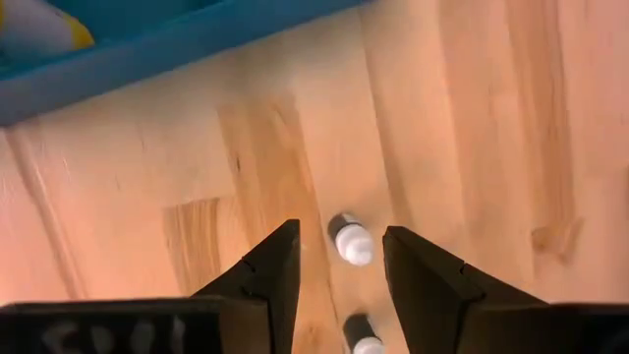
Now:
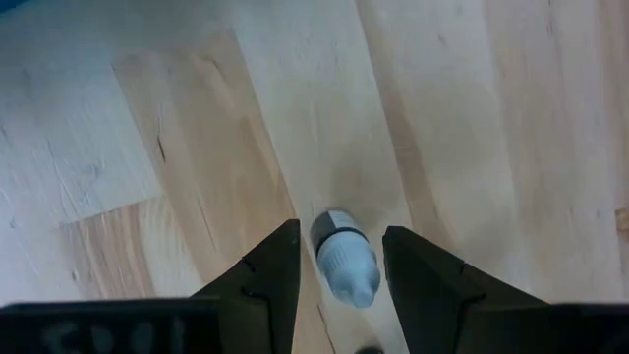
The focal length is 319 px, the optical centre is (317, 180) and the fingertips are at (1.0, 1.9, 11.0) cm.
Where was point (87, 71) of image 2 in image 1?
[199, 110]
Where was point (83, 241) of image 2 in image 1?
[178, 219]
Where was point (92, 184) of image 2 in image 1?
[191, 182]
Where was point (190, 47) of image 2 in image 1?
[264, 101]
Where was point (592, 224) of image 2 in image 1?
[516, 239]
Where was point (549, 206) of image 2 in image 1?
[487, 222]
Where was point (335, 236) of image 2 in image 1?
[349, 225]
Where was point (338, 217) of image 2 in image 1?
[348, 217]
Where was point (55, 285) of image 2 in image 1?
[154, 248]
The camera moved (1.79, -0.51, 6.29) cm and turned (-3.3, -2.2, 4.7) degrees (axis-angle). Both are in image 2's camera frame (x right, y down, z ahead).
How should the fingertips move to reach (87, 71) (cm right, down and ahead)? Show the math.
Match in image 1: (199, 110)
Lens distortion: small
With the camera's turn undone = (199, 110) rotated by (3.3, 2.2, -4.7) degrees = (205, 101)
Disparity in x = 205 - 87 = 118 px
Pixels from centre = 205 - 317 = -112 px
Depth = (focal length · move right - pixels from centre · move ahead) / disparity = (319 · 1.79 - (-112) · 6.29) / 118 = (571.01 - (-704.48)) / 118 = 1275.49 / 118 = 10.8 cm
Right of the camera = (x - centre x) · depth / focal length = (87 - 317) · 10.8 / 319 = -7.8 cm
Down from the camera = (y - centre y) · depth / focal length = (71 - 180) · 10.8 / 319 = -3.7 cm
Offset = (right, down, depth) - fingertips = (-7.8, -3.7, 10.8) - (1.0, 1.9, 11.0) = (-8.8, -5.6, -0.2) cm
Would the fingertips close on that exact spot? no
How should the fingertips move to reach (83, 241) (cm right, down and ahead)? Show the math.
Match in image 1: (178, 219)
Lens distortion: small
With the camera's turn undone = (178, 219) rotated by (3.3, 2.2, -4.7) degrees = (196, 211)
Disparity in x = 196 - 83 = 113 px
Pixels from centre = 196 - 317 = -121 px
Depth = (focal length · move right - pixels from centre · move ahead) / disparity = (319 · 1.79 - (-121) · 6.29) / 113 = (571.01 - (-761.09)) / 113 = 1332.1 / 113 = 11.8 cm
Right of the camera ≈ -8.8 cm
Down from the camera ≈ 2.3 cm
Offset = (right, down, depth) - fingertips = (-8.8, 2.3, 11.8) - (1.0, 1.9, 11.0) = (-9.8, 0.4, 0.8) cm
Would the fingertips close on that exact spot? no
